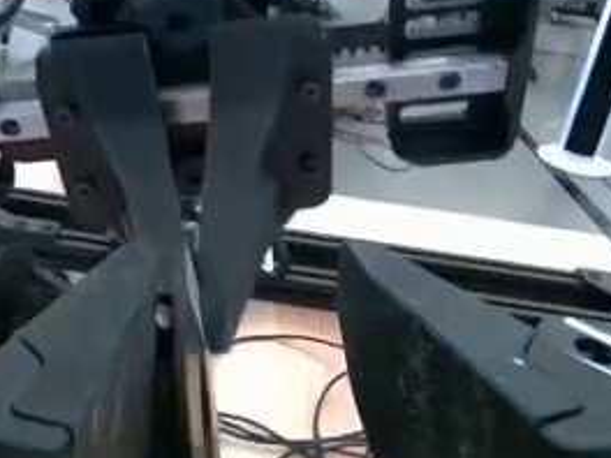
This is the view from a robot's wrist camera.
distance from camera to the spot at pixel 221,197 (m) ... 0.161
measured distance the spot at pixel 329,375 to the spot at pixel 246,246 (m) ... 0.329
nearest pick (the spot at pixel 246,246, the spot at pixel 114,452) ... spot at pixel 114,452
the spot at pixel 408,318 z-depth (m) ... 0.088
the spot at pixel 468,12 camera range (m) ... 0.200
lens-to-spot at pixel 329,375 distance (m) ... 0.474
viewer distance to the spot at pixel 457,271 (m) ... 0.590
